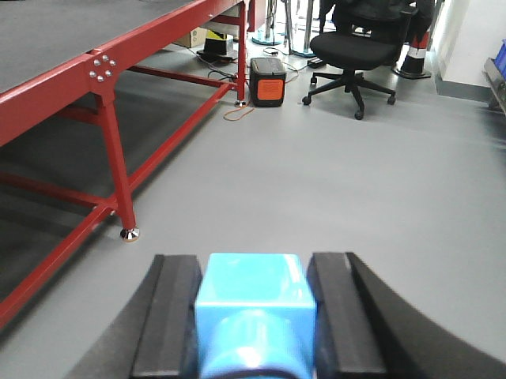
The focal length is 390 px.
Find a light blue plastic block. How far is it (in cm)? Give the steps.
Pixel: (255, 307)
Edge pixels: (195, 315), (315, 315)
Size in the image = 315 - 195 = 120 px
Physical size ≈ 2.8 cm
Distance = focal length * physical size / size in the image = 390 * 2.8 / 120 = 9.1 cm
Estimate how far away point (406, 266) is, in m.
1.565
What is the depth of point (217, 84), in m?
2.604
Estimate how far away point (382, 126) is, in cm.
247.8
